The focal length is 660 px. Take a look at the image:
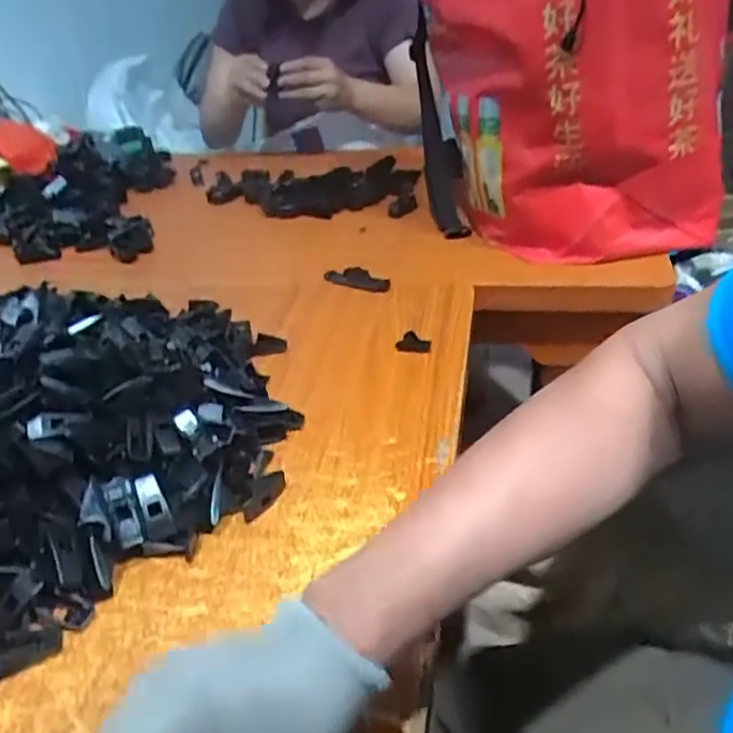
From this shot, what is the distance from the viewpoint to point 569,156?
65.8 cm

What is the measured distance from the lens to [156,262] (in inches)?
31.64

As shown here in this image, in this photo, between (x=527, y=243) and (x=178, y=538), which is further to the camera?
(x=527, y=243)

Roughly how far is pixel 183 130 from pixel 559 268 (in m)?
1.14

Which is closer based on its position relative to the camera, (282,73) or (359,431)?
(359,431)

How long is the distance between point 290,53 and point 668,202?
2.687ft

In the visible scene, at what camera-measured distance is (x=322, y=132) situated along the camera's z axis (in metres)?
1.19

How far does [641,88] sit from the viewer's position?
63.1 cm

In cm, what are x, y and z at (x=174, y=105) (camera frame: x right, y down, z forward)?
(-43.5, -59.0, 148.6)

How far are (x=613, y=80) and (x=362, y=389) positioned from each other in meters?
0.38

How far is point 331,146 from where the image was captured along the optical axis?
4.047 ft

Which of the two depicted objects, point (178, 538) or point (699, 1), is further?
point (699, 1)

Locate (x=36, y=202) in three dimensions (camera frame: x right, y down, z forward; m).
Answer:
(-0.484, -0.242, 0.967)

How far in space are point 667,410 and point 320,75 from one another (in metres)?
0.92

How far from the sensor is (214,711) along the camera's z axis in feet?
0.81

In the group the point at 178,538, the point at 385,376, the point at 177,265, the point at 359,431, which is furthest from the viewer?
the point at 177,265

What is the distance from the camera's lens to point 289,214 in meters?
0.90

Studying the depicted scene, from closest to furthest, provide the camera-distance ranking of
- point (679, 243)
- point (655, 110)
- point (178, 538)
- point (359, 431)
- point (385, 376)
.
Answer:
1. point (178, 538)
2. point (359, 431)
3. point (385, 376)
4. point (655, 110)
5. point (679, 243)

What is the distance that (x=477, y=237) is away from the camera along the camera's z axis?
78.0cm

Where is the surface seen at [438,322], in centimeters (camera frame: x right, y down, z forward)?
(7.1, -4.4, 64.4)

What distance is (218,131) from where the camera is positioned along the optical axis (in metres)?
1.38

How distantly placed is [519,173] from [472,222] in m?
0.10

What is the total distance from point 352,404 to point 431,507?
0.22 meters
